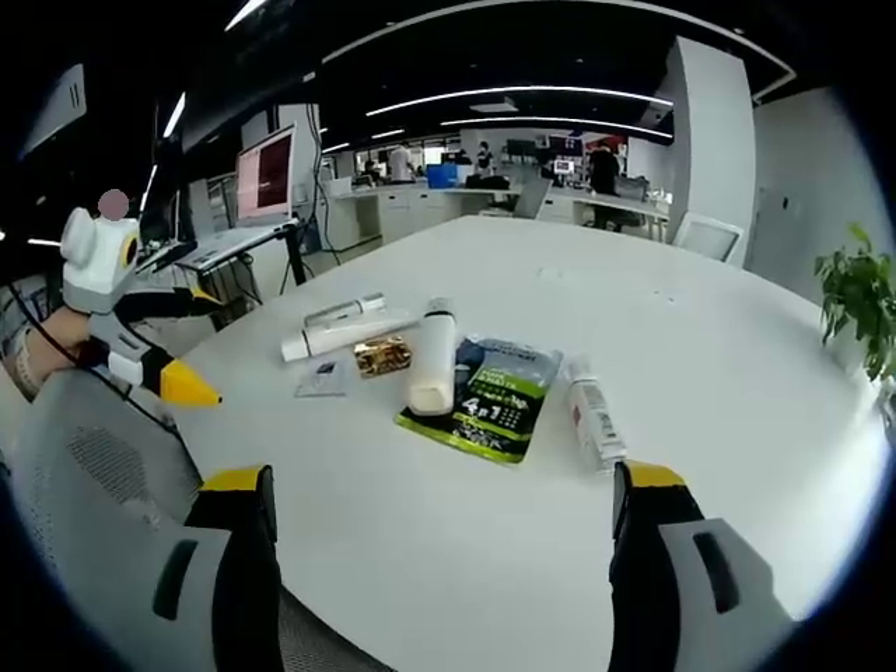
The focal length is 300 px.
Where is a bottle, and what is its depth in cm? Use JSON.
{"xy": [430, 378], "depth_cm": 24.7}
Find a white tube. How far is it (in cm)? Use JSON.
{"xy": [328, 336], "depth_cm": 34.7}
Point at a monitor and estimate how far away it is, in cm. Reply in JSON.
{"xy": [262, 164], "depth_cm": 56.7}
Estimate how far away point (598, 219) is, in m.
2.813
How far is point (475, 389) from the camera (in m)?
0.280
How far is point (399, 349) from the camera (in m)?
0.352
